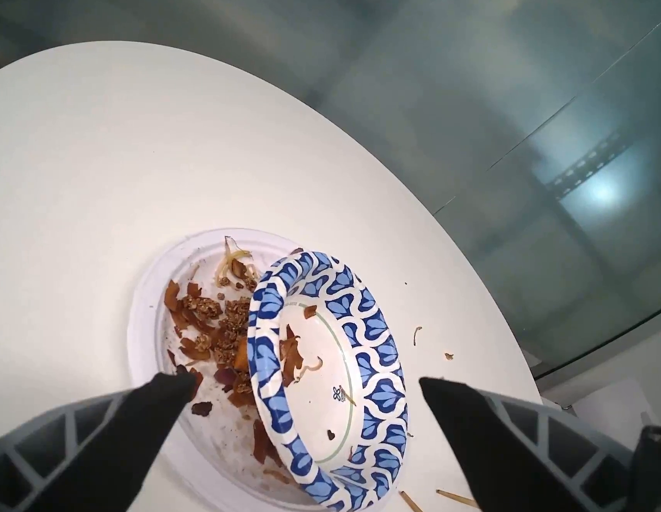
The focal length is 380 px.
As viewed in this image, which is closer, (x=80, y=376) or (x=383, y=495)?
(x=80, y=376)

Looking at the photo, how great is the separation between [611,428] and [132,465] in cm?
198.2

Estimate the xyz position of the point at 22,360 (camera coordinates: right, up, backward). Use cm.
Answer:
(-17.0, -5.6, -17.8)

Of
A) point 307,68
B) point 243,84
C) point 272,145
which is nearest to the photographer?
point 272,145

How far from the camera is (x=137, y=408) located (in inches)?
3.21

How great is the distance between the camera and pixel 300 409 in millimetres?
274

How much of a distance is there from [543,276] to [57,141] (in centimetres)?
145.4

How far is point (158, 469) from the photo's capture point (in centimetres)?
19.3

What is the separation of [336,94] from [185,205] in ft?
2.11

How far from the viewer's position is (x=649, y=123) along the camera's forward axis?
0.90m

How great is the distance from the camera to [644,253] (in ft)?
4.11

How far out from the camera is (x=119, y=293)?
0.25 metres

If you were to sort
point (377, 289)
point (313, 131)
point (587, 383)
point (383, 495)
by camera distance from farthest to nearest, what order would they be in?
point (587, 383)
point (313, 131)
point (377, 289)
point (383, 495)

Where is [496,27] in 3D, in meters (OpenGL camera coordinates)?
(0.355, 0.488, -0.767)

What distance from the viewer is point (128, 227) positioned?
0.28 meters

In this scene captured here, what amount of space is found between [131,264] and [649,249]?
1.62 meters

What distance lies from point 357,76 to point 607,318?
4.881 feet

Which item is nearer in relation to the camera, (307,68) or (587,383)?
(307,68)

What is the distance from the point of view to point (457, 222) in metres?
1.13

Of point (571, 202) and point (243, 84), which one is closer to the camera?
point (243, 84)

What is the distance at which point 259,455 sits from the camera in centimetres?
23.7

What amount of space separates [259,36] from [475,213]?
750 mm

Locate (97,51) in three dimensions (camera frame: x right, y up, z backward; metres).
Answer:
(-0.270, 0.245, -0.399)
